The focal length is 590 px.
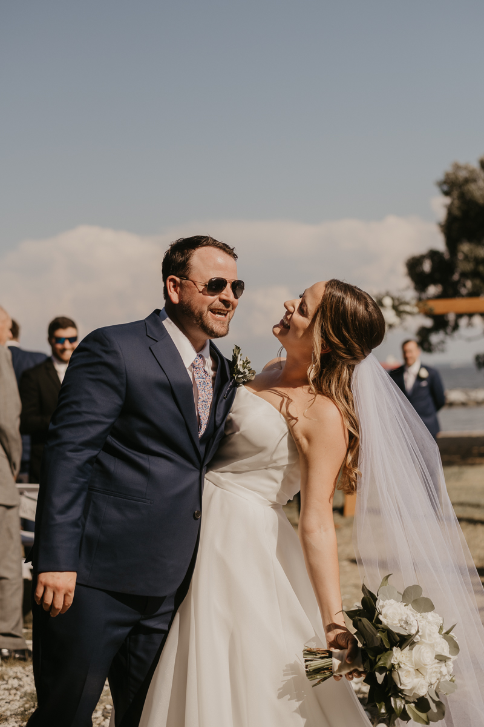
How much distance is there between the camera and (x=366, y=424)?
108 inches

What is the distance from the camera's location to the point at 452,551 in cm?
265

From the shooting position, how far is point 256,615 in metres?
2.48

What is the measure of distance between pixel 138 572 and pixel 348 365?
54.0 inches

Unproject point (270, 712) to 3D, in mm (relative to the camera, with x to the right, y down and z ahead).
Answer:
(113, 1396, 2371)

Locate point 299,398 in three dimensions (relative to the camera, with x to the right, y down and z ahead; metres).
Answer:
(0.28, 0.17, 2.85)

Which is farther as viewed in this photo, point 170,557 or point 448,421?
point 448,421

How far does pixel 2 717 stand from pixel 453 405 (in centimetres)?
6275

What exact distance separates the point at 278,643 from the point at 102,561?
81cm

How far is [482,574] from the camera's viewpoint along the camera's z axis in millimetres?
6023

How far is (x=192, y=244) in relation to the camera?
271 cm

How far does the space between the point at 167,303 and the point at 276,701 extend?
5.73 feet

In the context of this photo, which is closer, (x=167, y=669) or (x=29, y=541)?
(x=167, y=669)

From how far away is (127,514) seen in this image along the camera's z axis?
2.36 meters

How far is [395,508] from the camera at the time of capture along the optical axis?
264cm

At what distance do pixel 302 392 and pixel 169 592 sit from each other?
110 centimetres

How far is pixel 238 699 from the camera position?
7.88 ft

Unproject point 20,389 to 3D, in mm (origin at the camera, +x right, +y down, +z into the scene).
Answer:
(-2102, 244, 5621)

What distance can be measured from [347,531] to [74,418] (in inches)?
270

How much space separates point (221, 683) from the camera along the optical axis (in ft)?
7.89

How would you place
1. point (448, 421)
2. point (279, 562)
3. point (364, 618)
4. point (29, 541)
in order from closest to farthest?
point (364, 618), point (279, 562), point (29, 541), point (448, 421)

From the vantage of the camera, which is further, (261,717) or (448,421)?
(448,421)

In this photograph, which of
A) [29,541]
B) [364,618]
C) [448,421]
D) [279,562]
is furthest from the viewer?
[448,421]
